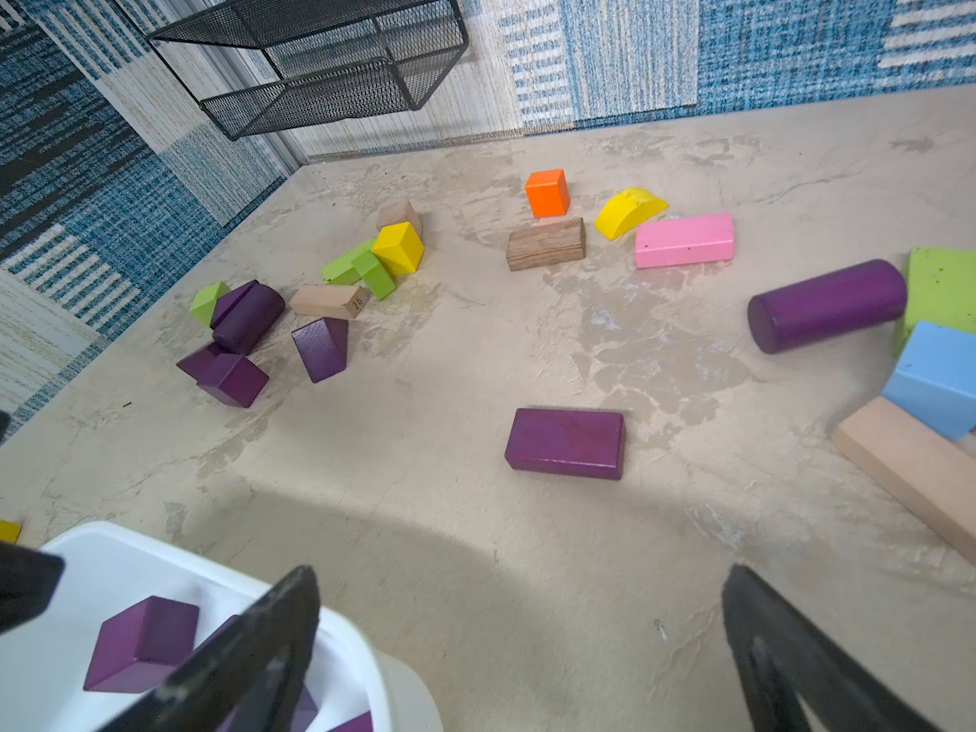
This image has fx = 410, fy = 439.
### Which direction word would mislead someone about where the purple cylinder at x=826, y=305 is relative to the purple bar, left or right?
Left.

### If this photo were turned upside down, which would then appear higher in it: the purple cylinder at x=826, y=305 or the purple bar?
The purple bar.

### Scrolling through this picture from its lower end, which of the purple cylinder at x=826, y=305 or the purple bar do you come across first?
The purple bar.

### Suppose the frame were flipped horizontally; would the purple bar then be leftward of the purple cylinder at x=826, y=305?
No.

